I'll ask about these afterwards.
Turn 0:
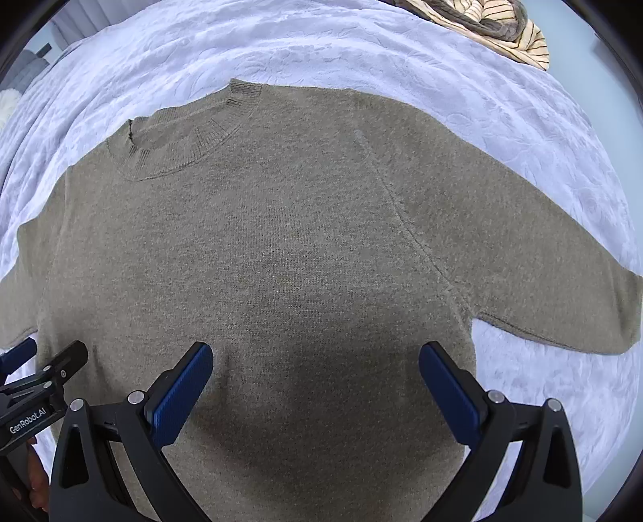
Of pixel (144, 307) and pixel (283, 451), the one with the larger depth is pixel (144, 307).
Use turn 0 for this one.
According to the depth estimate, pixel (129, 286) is 6.0 inches from the camera.
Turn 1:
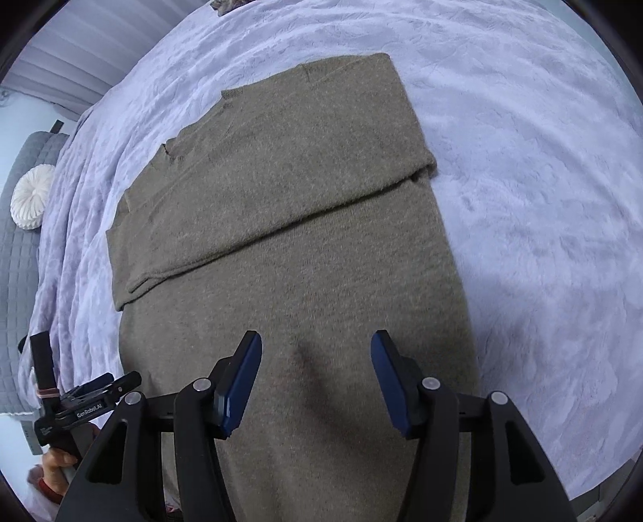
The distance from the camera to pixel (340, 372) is 5.5 inches.
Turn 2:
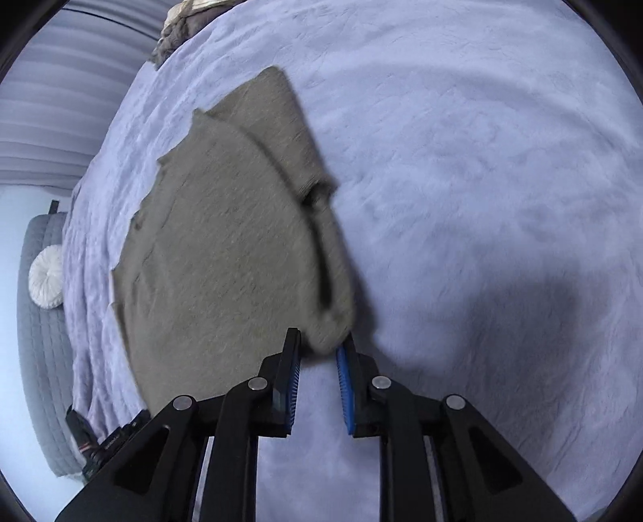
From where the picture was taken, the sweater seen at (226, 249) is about 6.5 inches away.
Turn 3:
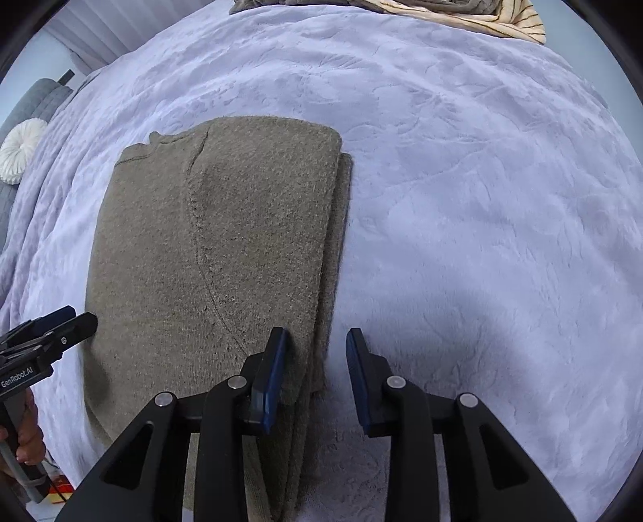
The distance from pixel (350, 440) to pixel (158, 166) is 9.4 inches.
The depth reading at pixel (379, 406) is 2.7 inches.
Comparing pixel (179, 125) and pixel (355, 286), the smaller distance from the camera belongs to pixel (355, 286).
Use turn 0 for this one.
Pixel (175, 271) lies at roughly 5.8 inches from the camera.
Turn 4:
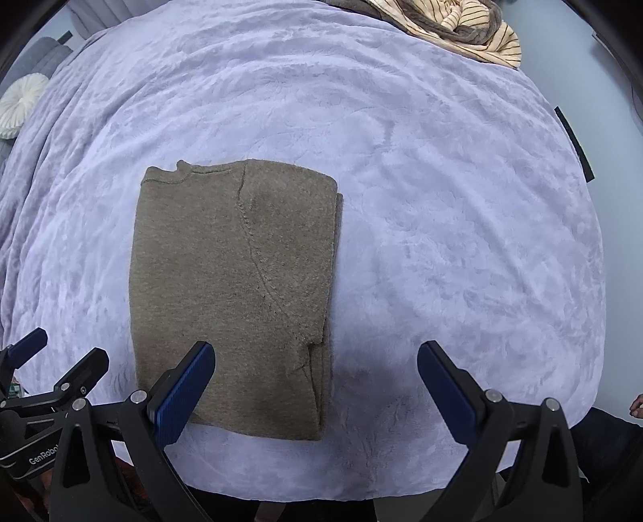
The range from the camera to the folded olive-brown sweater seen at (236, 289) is 7.9 inches.
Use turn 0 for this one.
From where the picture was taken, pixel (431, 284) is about 5.3 inches away.
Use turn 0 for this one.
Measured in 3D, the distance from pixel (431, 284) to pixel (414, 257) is 0.7 inches.
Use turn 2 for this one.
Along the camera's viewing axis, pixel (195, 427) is 2.4 inches out.
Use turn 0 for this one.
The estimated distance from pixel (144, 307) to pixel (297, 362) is 4.6 inches.
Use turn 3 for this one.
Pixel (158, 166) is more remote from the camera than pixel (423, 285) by 1.6 inches.
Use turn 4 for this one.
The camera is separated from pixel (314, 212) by 8.3 inches.
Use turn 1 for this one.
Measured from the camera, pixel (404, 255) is 5.5 inches away.
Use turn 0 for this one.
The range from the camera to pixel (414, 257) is 5.5 inches.
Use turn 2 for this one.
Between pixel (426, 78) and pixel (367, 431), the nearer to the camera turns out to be pixel (367, 431).
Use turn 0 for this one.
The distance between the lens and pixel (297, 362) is 5.2 inches.
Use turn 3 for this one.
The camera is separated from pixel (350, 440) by 4.3 inches.
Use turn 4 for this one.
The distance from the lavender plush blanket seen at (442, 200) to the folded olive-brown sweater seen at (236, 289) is 9.1 inches.
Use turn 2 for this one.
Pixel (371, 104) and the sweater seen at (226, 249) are 5.4 inches apart.
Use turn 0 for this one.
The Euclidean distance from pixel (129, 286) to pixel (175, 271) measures 2.0 inches.
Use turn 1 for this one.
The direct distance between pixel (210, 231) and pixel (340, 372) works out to 6.1 inches.
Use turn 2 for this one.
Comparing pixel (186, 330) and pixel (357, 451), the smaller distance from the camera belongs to pixel (357, 451).
